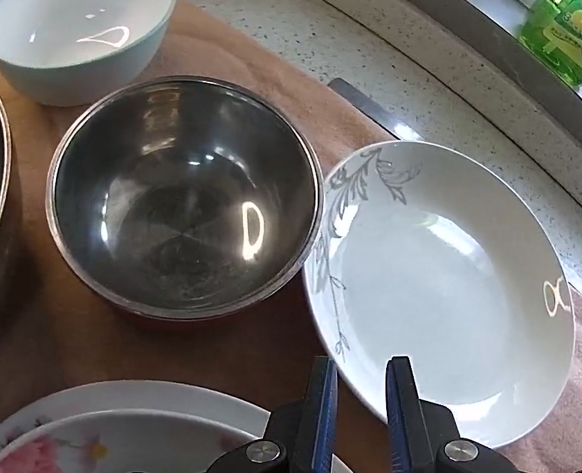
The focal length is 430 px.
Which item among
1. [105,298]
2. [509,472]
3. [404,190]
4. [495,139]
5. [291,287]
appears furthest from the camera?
[495,139]

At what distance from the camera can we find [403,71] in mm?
379

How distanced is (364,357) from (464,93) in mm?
304

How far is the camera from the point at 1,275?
0.13 m

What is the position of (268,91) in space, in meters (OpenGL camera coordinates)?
(-0.017, 0.095, -0.269)

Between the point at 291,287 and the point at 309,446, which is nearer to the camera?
the point at 309,446

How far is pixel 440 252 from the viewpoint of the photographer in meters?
0.25

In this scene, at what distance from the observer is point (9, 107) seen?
0.684 feet

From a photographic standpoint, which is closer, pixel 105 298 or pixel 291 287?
pixel 105 298

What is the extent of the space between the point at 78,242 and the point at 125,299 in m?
0.04

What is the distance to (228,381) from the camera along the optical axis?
181mm

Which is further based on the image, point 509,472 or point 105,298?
point 105,298

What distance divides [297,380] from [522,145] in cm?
33.9

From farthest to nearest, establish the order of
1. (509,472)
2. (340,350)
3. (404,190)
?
(404,190) > (340,350) > (509,472)

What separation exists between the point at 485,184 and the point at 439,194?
0.107 ft

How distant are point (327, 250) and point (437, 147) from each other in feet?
0.33

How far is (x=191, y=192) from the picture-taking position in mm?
195

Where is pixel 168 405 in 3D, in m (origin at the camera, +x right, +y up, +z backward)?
(-0.049, -0.063, -0.150)

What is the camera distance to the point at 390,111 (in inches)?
13.65

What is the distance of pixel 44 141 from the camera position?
0.21 m

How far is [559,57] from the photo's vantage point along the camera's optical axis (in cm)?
30.9

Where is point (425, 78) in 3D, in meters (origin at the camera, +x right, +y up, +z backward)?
(0.128, 0.158, -0.385)

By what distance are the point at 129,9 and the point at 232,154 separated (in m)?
0.12
